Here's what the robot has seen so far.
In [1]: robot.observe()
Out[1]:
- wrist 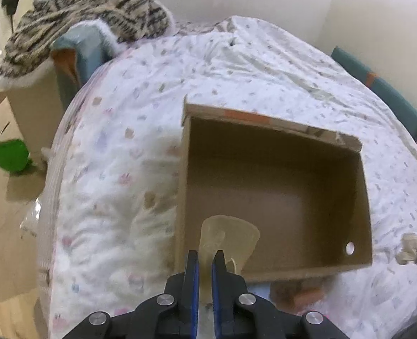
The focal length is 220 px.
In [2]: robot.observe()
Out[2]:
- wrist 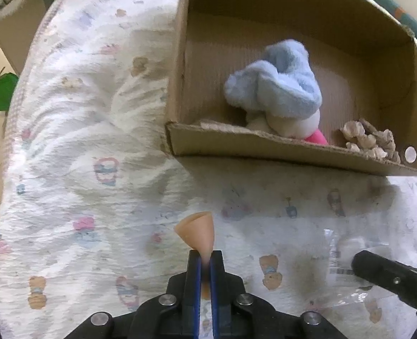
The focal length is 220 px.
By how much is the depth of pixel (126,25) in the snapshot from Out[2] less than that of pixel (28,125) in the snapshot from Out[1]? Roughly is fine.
40 cm
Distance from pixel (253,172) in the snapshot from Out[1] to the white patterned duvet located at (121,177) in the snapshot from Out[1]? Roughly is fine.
Around 21 cm
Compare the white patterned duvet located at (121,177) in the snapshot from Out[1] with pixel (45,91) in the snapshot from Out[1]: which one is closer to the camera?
The white patterned duvet located at (121,177) in the snapshot from Out[1]
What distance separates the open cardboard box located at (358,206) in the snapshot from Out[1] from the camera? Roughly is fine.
Around 29 cm
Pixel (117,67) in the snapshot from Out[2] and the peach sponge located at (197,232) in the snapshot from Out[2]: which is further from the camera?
Pixel (117,67) in the snapshot from Out[2]
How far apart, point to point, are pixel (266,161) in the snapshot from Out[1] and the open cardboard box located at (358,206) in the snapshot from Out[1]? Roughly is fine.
Around 17 cm
